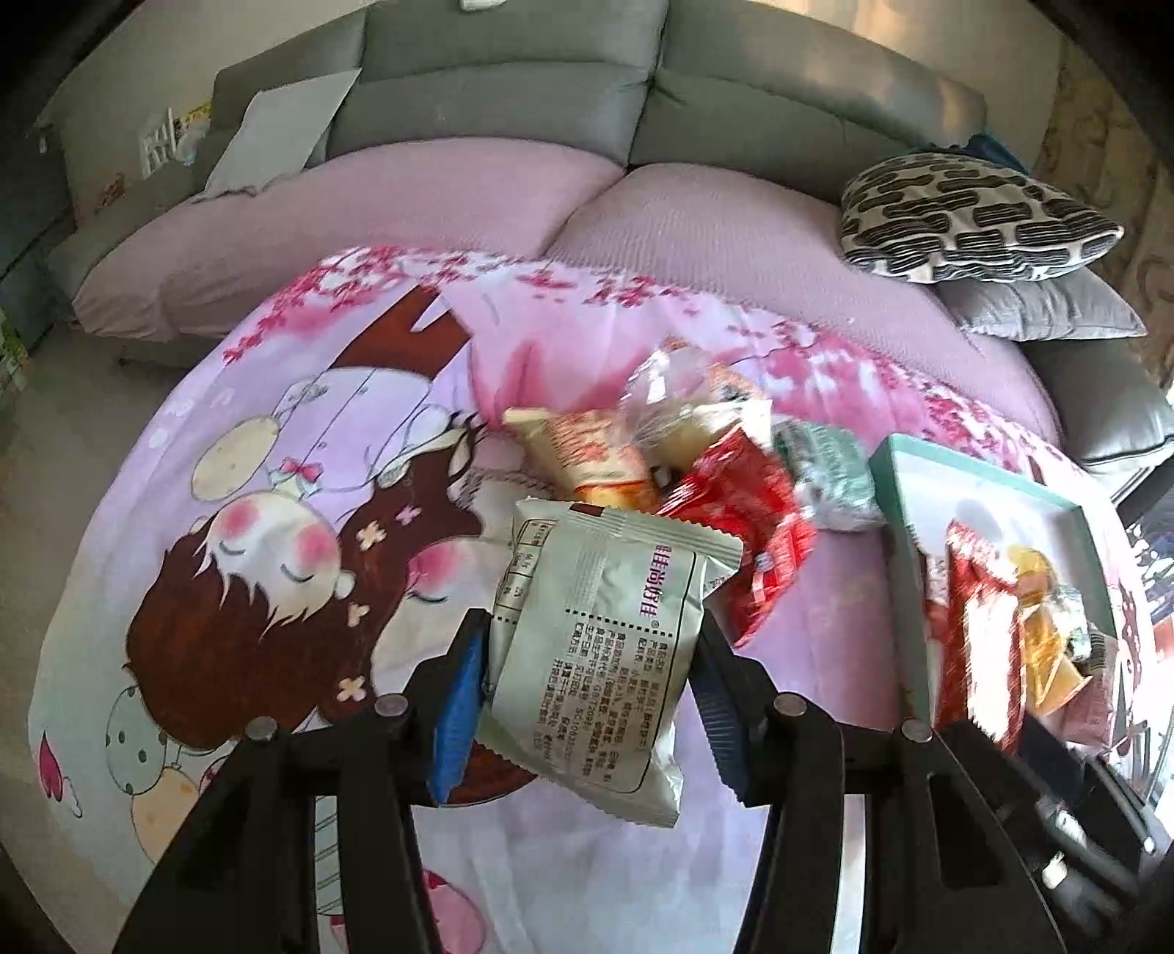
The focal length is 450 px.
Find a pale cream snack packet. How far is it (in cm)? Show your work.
Position in the image: (599, 652)
Endpoints: (490, 632), (687, 679)
Size in the image = √((687 - 490)² + (679 - 632)²) = 203 px
Physical size ≈ 4.8 cm
Depth = focal length · physical size / size in the image = 450 · 4.8 / 203 = 10.6 cm
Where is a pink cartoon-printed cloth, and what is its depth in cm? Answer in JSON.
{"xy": [308, 456], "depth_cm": 21.1}
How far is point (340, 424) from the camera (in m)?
0.224
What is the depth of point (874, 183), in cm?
40.7
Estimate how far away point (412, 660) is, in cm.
17.5
